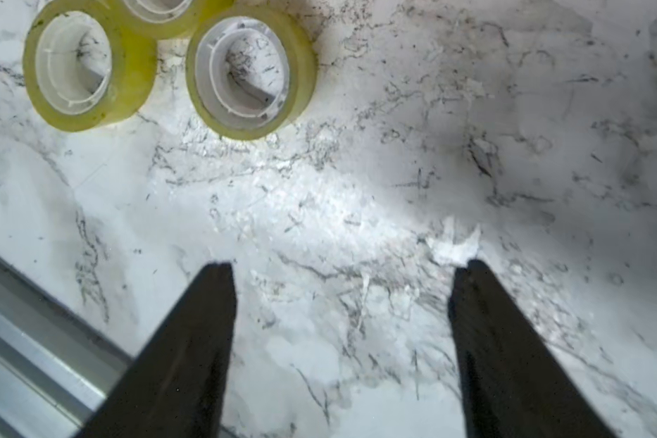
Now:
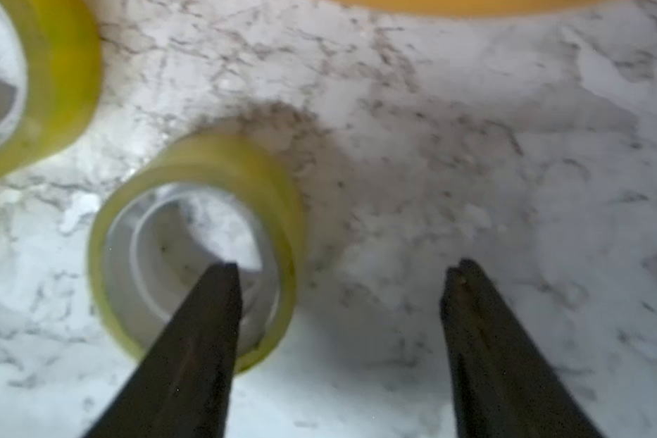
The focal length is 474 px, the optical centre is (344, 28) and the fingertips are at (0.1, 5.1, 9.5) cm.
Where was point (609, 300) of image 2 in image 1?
[567, 150]
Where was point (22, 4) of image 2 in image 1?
out of view
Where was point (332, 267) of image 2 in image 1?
[374, 117]
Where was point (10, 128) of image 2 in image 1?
[182, 9]
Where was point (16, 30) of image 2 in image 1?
out of view
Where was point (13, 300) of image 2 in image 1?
[173, 127]
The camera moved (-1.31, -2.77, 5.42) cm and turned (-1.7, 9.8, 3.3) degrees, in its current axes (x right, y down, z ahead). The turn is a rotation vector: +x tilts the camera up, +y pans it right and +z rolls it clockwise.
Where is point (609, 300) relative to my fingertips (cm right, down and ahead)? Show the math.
In image 1: (567, 150)
Lens distortion: small
With the camera's turn undone = (567, 150) rotated by (1.7, -9.8, -3.3) degrees = (479, 118)
Shift in y = 118 − 300 = -182 px
Pixels from centre = 118 − 28 = 90 px
Depth = (focal length × move down − pixels from centre × move ahead) ÷ shift = (474 × (-2.77) − 90 × 5.42) ÷ (-182) = (-1312.98 − 487.8) ÷ (-182) = -1800.78 ÷ (-182) = 9.9 cm
Right of the camera ≈ 5.5 cm
Down from the camera ≈ 5.3 cm
Offset = (right, down, depth) − fingertips = (5.5, 5.3, 9.9) − (0.1, 5.1, 9.5) = (5.4, 0.2, 0.4) cm
Between the fingers? no
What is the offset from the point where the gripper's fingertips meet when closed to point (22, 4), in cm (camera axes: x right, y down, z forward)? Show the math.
In image 1: out of view, so can't triangulate
Depth by eye ≈ 9.8 cm
Right of the camera = (x − centre x) × depth ÷ focal length = (22 − 344) × 9.8 ÷ 474 = -6.7 cm
Down from the camera = (y − centre y) × depth ÷ focal length = (4 − 28) × 9.8 ÷ 474 = -0.5 cm
Offset = (right, down, depth) − fingertips = (-6.7, -0.5, 9.8) − (0.1, 5.1, 9.5) = (-6.8, -5.6, 0.3) cm
Between the fingers? no
